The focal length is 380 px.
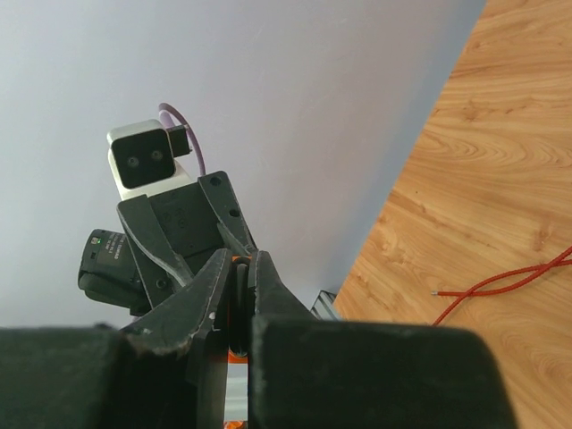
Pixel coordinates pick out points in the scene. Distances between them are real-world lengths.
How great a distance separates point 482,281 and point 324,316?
1.217ft

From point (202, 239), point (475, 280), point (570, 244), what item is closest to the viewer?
point (202, 239)

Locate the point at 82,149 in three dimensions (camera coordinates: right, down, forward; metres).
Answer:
(-0.362, -0.115, 0.650)

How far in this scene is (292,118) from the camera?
2.419ft

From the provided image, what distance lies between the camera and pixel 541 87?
549mm

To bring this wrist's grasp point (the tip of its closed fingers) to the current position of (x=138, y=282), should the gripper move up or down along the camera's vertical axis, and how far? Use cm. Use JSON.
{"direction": "down", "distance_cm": 4.1}

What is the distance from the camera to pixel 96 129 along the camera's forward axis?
2.122 feet

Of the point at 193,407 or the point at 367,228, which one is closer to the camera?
the point at 193,407

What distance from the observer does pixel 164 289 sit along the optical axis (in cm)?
23.9

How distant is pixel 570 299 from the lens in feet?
1.40

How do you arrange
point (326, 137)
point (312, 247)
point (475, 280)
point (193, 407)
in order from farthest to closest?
point (312, 247)
point (326, 137)
point (475, 280)
point (193, 407)

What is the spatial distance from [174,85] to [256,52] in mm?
158

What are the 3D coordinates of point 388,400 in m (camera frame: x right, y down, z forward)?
(0.008, 0.015, 0.031)

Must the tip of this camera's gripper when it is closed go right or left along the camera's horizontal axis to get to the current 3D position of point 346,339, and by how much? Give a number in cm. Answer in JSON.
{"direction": "right", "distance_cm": 2.5}

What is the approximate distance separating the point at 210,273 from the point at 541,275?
0.47 metres

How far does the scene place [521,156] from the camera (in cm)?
53.9

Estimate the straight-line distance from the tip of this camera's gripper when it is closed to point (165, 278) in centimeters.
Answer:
11.3

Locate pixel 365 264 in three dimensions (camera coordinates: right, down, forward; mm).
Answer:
(152, 97, 765)

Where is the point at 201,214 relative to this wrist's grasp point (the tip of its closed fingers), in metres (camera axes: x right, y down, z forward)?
(-0.039, -0.017, 0.112)

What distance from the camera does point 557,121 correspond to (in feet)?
1.67

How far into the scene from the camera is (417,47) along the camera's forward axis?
2.493ft

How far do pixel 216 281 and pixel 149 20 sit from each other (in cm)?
65.6

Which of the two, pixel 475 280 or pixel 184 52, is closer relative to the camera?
pixel 475 280

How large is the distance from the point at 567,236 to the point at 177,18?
63.7cm

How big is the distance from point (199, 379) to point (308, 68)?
72.4cm

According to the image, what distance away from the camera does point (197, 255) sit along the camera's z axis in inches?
9.76

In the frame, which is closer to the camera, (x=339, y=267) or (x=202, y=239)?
(x=202, y=239)
